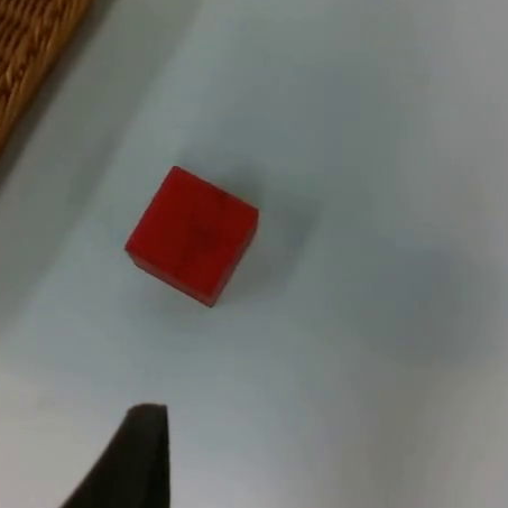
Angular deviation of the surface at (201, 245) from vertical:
89 degrees
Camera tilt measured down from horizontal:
77 degrees
